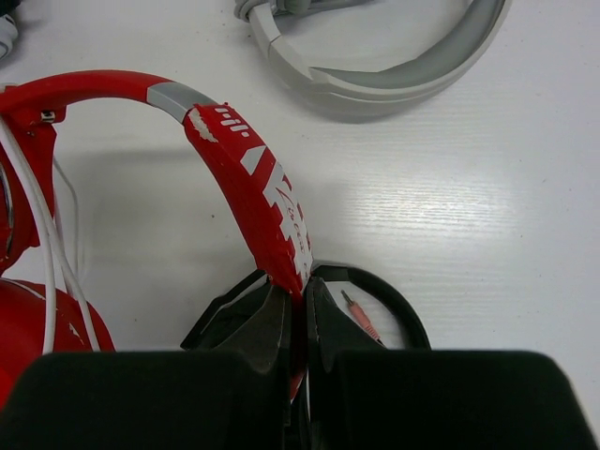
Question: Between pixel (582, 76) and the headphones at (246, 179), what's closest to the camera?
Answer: The headphones at (246, 179) is closer.

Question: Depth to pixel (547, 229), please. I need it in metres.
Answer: I'd say 0.29 m.

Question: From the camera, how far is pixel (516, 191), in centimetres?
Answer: The depth is 29 cm.

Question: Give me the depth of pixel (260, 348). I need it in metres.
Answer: Somewhere near 0.08 m.

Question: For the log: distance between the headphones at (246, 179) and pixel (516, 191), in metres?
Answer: Straight line: 0.26 m.

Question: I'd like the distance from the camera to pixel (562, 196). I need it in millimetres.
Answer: I'd estimate 289 mm.

